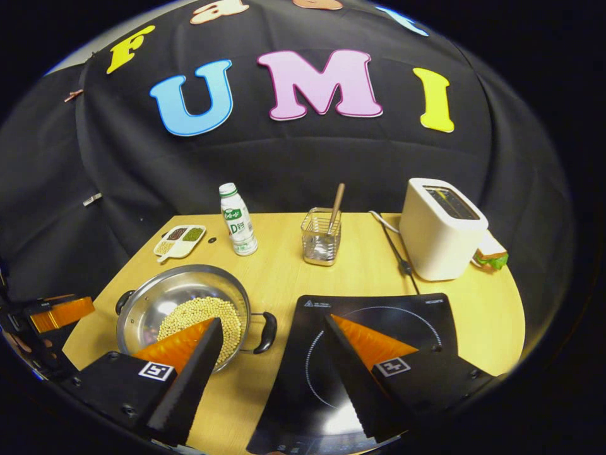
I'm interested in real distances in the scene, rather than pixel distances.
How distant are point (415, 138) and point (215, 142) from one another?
74.1cm

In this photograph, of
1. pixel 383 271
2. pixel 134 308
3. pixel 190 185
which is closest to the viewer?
pixel 134 308

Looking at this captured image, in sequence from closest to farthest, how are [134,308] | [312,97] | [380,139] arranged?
[134,308]
[312,97]
[380,139]

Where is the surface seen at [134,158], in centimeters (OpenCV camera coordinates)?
(-69.6, -34.8, 59.9)

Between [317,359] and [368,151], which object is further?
[368,151]

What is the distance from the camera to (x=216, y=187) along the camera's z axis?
0.743m

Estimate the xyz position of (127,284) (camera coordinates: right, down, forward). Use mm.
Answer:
(-518, 196, 420)

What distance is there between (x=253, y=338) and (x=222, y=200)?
13.35 inches

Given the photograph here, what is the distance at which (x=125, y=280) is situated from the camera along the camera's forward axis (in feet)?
1.415

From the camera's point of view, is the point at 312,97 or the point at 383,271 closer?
the point at 383,271

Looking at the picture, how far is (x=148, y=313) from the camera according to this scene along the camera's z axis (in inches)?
11.76

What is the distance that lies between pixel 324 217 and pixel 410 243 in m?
0.233

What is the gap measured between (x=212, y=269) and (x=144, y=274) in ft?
1.016

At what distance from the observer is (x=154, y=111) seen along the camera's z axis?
0.505 metres

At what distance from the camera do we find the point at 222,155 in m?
0.670

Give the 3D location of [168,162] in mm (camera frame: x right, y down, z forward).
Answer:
(-529, -310, 650)

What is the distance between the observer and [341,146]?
25.76 inches

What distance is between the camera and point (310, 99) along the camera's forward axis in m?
0.553

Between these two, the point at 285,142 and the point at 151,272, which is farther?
the point at 285,142

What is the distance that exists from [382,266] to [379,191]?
417 mm

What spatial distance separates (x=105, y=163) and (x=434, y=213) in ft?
4.024

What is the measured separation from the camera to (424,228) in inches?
14.94

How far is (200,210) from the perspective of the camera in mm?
780
